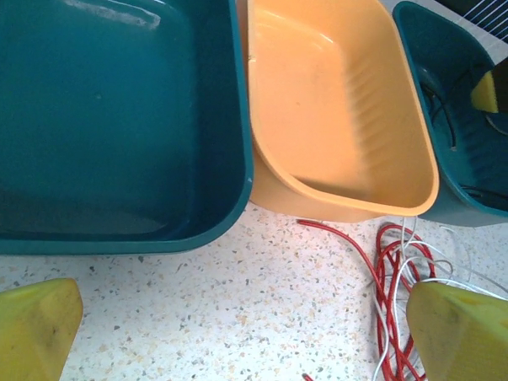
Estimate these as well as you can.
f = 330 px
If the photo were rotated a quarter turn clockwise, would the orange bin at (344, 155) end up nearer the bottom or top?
Bottom.

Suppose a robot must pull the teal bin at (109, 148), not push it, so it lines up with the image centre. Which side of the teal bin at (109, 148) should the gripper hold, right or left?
Right.

